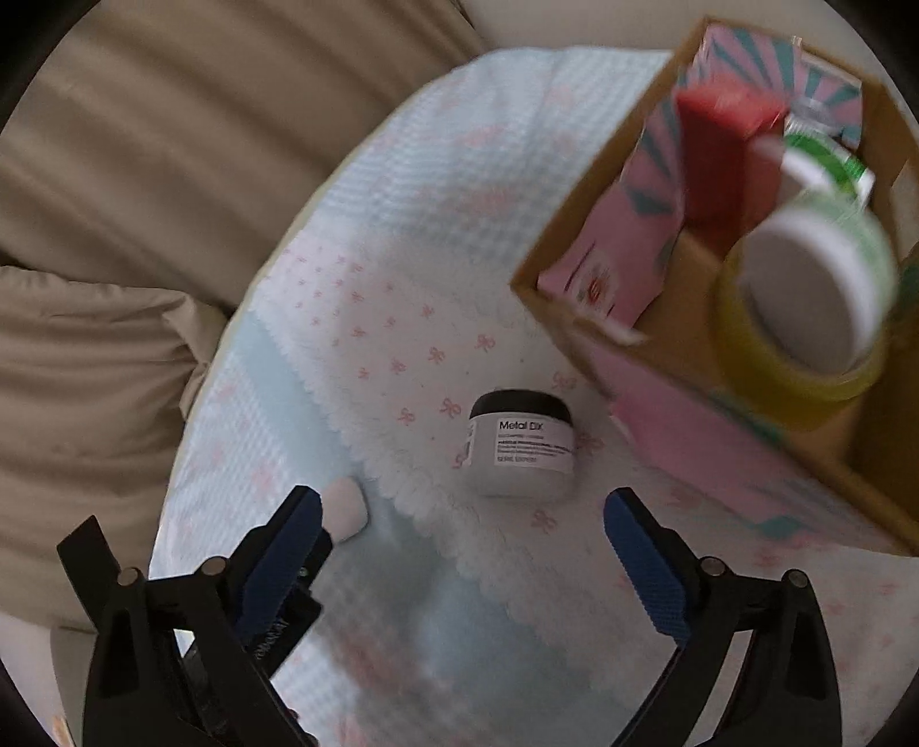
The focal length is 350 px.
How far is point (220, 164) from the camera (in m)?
0.431
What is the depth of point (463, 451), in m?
0.221
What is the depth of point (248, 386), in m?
0.403
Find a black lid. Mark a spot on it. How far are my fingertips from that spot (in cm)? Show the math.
Where the fingertips would meet: at (463, 489), depth ≈ 12.9 cm
Black lid: at (505, 400), depth ≈ 16.9 cm
Ahead = object depth - fingertip depth = 16.9 - 12.9 = 4.0 cm
Right of the fingertips ≈ 2.1 cm
Down from the fingertips ≈ -3.3 cm
Distance = √(ahead² + right² + down²) = √(4.0² + 2.1² + (-3.3)²) = 5.6 cm
